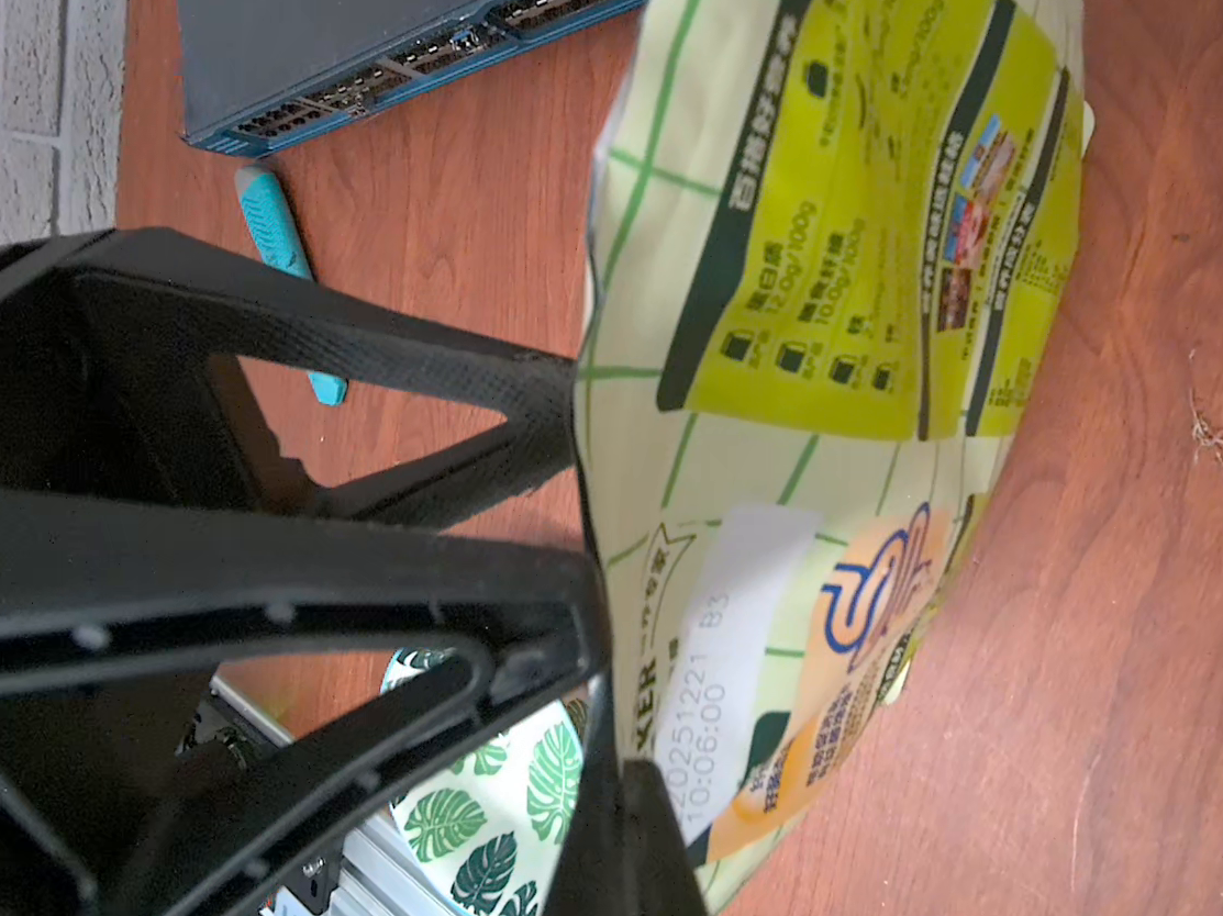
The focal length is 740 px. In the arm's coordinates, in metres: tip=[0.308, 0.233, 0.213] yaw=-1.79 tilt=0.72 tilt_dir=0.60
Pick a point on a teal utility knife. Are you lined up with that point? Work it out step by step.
Teal utility knife: at (266, 211)
Going straight down, the gripper lands at: (729, 725)
Gap right in the image ≈ -0.380 m
Gap up in the image ≈ 0.151 m
Image right, in the arm's axes = (cos(yaw), sin(yaw)) = (cos(-1.79), sin(-1.79)) = (-0.217, -0.976)
Image up, in the arm's axes = (-sin(yaw), cos(yaw)) = (0.976, -0.217)
Move = gap right × image right + gap up × image up = -0.380 × (-0.217, -0.976) + 0.151 × (0.976, -0.217) = (0.230, 0.338) m
Target = tip + move = (0.308, 0.233) + (0.230, 0.338) = (0.538, 0.571) m
Distance to move = √(0.230² + 0.338²) = 0.409 m
Lined up (within 0.02 m)? 0.409 ≥ 0.02, so no
